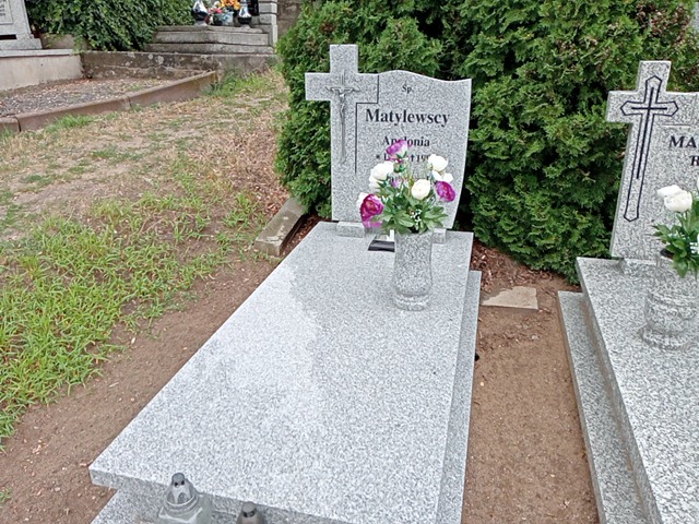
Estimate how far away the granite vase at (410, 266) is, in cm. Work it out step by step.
Edges: (414, 233), (414, 311)
Real size ~ 28.4 cm
Size in the image = 311 - 233 = 78 px
Focal length ~ 570 px
Depth = focal length * real size / size in the image = 570 * 28.4 / 78 = 207.5 cm
